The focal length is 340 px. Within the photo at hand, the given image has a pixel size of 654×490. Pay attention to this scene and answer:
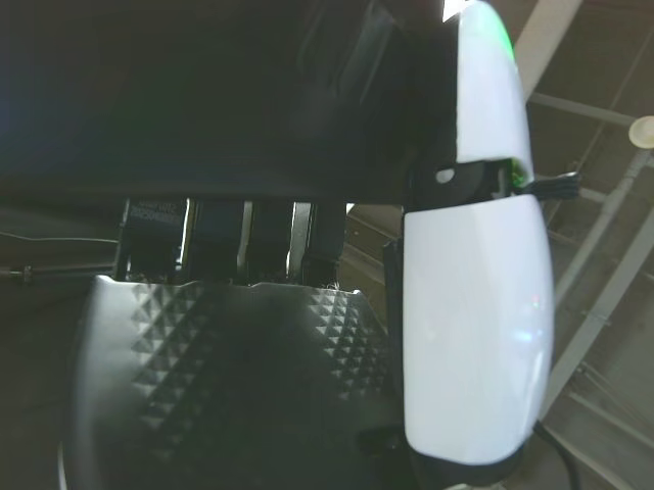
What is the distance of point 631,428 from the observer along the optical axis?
2.01 m

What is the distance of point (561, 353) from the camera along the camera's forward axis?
1.97 meters

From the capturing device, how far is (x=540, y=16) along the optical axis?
5.764 ft

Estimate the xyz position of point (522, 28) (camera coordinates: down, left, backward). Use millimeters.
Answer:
(-1302, -1000, -1784)

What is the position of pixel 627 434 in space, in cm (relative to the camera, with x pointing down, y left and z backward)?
(101.6, -178.1, -201.0)

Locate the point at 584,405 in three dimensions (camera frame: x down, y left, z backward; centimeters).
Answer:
(85.3, -153.5, -207.0)

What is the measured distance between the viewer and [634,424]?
200.4cm

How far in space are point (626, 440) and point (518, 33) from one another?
8.100ft

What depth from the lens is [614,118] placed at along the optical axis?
5.844ft

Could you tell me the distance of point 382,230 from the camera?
2.16 meters

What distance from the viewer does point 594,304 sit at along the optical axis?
188.8cm

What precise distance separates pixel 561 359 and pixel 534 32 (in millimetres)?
1825

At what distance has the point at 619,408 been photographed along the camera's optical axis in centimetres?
202.7

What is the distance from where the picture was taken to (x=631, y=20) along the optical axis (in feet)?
7.23
